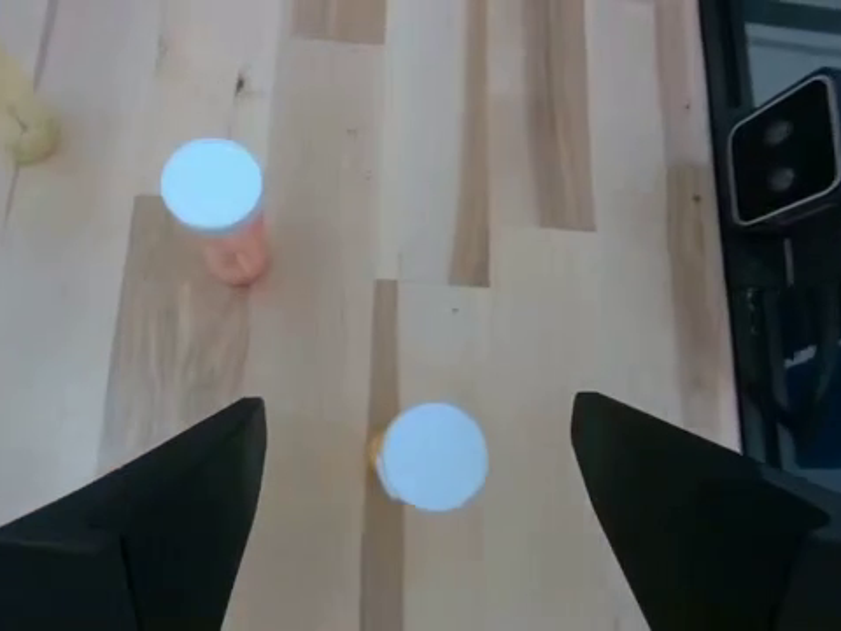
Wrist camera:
Query: If a sheet were pulled sideways across the picture so it covered the white cap seen at column 431, row 465 before the bottle seen at column 212, row 172, which side would it come from, right or left?
Result: Right.
Query: In a horizontally mirrored copy of this shot, the white cap seen at column 431, row 465 sits on which side of the bottle seen at column 212, row 172, right or left?
Result: Left.
